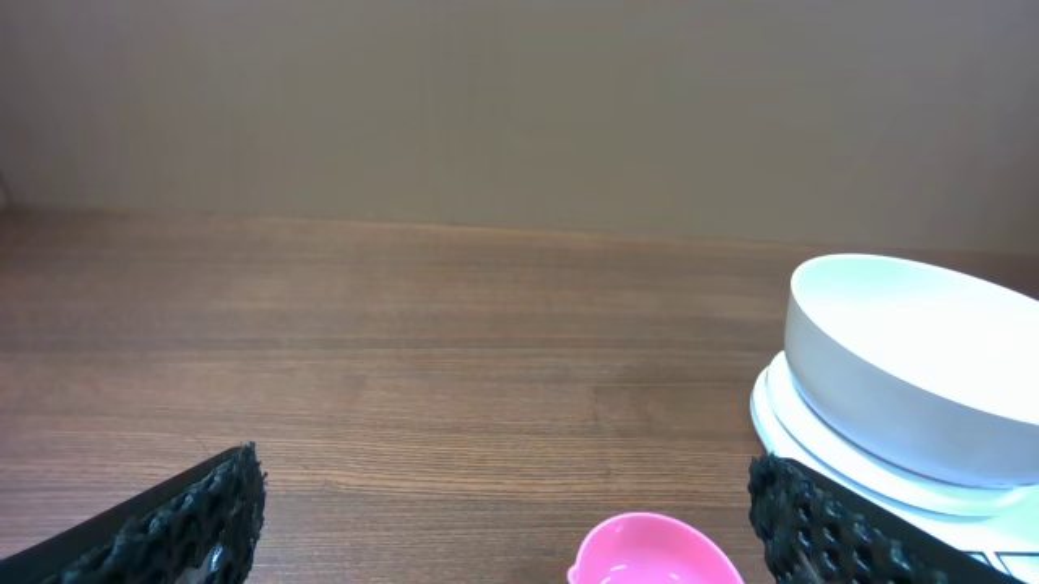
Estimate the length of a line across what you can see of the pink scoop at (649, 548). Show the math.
Actual size ≈ 6.3 cm
Opposite edges: (580, 548), (718, 548)
Apparent size = 718 - 580 = 138 px
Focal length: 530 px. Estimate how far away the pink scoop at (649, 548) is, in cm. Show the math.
Distance = focal length × actual size / apparent size = 530 × 6.3 / 138 = 24.2 cm
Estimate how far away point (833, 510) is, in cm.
7.6
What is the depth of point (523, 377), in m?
0.388
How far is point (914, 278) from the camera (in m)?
0.358
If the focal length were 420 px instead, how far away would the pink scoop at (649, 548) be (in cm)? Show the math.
Distance = focal length × actual size / apparent size = 420 × 6.3 / 138 = 19.2 cm
